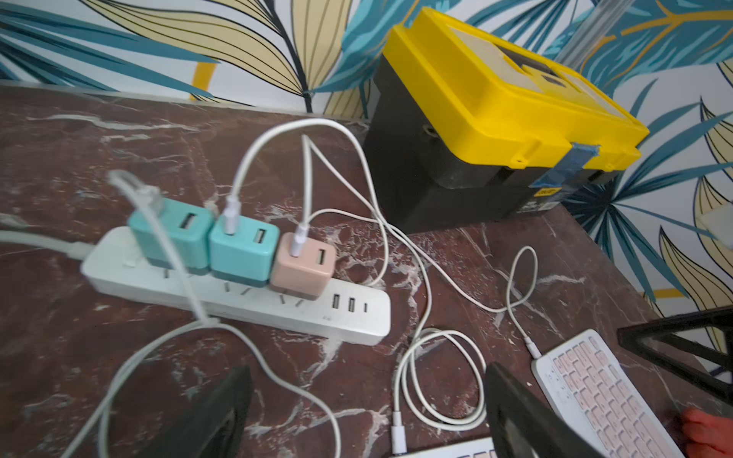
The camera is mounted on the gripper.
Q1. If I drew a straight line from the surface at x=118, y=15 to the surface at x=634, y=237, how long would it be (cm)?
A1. 85.2 centimetres

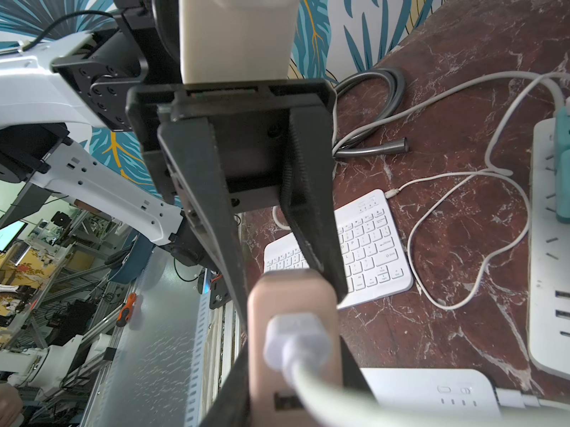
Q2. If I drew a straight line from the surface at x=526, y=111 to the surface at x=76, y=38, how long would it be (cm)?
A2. 48.8 centimetres

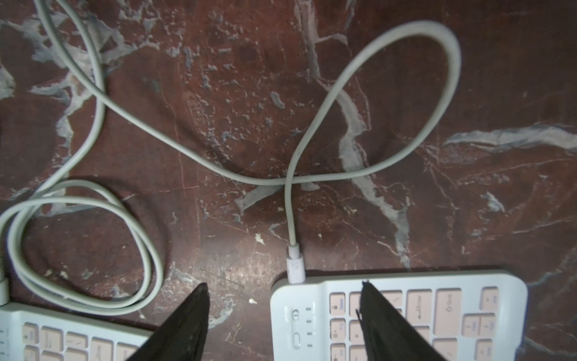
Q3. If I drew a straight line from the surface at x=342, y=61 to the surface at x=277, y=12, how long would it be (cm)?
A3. 4.1 centimetres

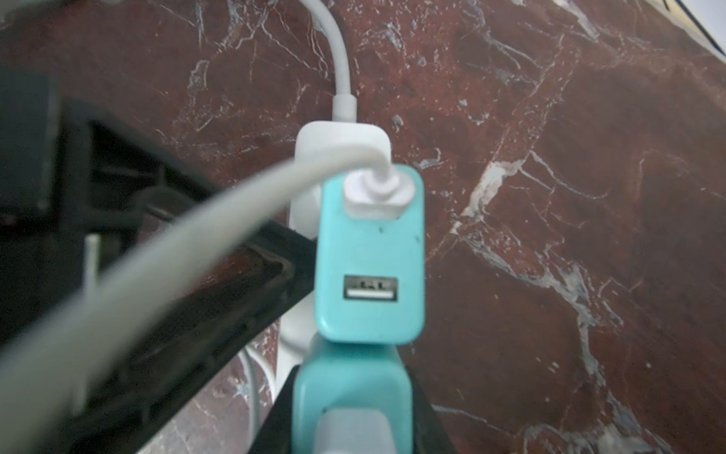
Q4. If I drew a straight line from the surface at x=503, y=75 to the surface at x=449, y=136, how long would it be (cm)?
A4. 4.9 centimetres

